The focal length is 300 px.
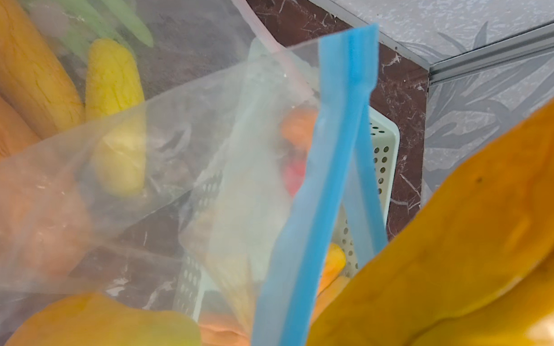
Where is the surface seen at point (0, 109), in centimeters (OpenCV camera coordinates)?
(-16.2, -3.4, 17.4)

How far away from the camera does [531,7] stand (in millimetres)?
523

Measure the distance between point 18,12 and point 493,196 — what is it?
0.312m

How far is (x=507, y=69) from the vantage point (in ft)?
2.010

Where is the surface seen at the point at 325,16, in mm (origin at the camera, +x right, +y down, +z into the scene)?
(71, -217, 483)

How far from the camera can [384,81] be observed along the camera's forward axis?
0.568m

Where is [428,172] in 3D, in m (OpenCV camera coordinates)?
(0.343, 0.003, 0.706)

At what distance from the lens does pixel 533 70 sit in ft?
1.907

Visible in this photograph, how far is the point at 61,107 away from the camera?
9.41 inches

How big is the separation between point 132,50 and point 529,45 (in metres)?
0.656

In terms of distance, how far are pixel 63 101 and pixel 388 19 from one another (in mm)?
529

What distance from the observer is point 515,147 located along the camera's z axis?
2.56 inches

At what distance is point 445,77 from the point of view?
2.273 ft

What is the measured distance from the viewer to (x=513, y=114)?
0.597 m

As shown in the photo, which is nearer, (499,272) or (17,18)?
(499,272)

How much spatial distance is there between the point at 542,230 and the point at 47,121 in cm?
29.3

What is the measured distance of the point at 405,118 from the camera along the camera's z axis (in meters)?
0.605

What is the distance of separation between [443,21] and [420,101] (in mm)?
132
